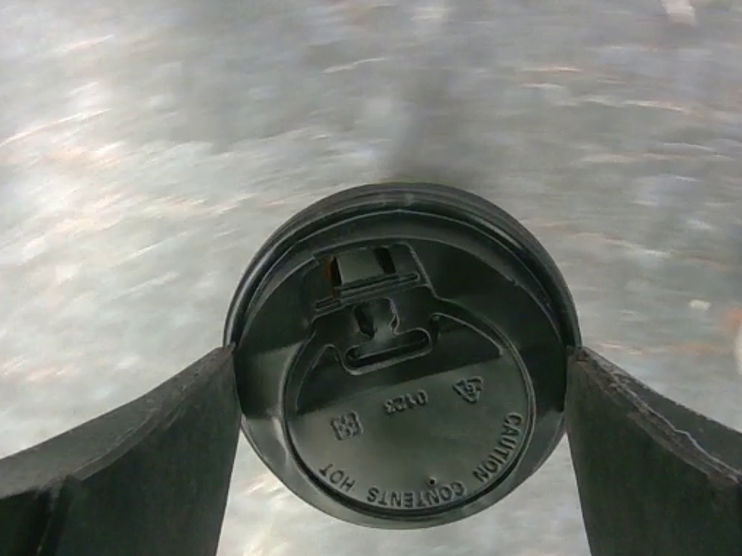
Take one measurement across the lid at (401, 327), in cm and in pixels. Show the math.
Physical size ~ 8.7 cm
Edge pixels: (376, 184), (436, 524)
Size in pixels = sqrt((436 - 376)**2 + (524 - 184)**2) = 345 px
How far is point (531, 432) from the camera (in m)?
0.154
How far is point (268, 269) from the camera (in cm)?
14.5
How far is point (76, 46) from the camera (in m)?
0.226
